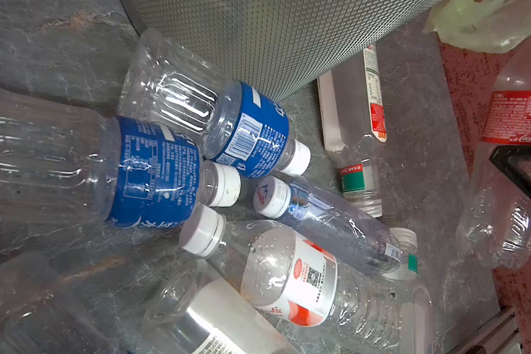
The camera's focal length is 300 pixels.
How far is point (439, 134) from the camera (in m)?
0.579
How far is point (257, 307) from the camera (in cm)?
22.0
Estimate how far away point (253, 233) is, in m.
0.214
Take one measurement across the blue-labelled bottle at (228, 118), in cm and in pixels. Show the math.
Actual span ≈ 16.0 cm
Edge pixels: (129, 67), (309, 160)
Apparent span = √((309 − 129)² + (160 − 67)²) = 203 px
